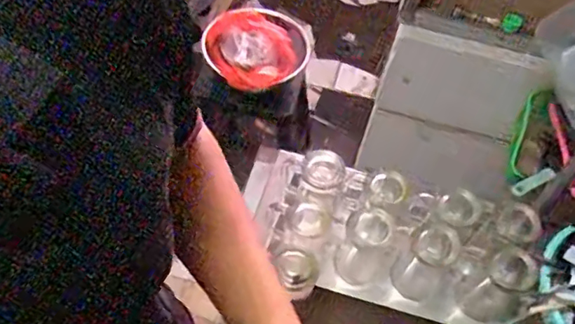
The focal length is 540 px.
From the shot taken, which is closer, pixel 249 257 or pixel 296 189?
pixel 249 257

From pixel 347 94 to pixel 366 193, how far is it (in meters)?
1.68

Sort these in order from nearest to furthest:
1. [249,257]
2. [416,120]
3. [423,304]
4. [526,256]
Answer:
[249,257]
[526,256]
[423,304]
[416,120]

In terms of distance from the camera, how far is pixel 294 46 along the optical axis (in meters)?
1.52

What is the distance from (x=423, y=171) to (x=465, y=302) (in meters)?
0.39

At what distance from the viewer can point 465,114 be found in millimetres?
1082

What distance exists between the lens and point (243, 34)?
1.54 metres

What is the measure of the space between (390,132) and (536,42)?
380mm

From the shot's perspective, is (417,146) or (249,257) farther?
(417,146)

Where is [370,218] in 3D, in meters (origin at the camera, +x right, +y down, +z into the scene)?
(0.134, 0.091, 0.866)

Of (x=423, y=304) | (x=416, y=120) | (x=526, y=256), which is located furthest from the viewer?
(x=416, y=120)

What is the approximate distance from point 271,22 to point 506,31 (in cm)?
80.2

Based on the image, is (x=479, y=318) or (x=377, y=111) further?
(x=377, y=111)

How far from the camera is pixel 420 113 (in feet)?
3.76

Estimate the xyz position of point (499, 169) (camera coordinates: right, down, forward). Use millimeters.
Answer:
(430, 15, 1092)

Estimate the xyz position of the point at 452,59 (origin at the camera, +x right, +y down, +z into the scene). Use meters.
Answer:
(0.315, -0.196, 1.026)

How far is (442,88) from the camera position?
1083 millimetres

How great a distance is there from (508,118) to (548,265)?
32.0cm

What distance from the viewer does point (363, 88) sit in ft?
8.20

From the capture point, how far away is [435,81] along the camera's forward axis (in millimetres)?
1081

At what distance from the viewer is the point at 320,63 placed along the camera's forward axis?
2560mm

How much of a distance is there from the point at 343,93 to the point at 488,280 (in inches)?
68.31

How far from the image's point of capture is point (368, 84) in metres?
2.51
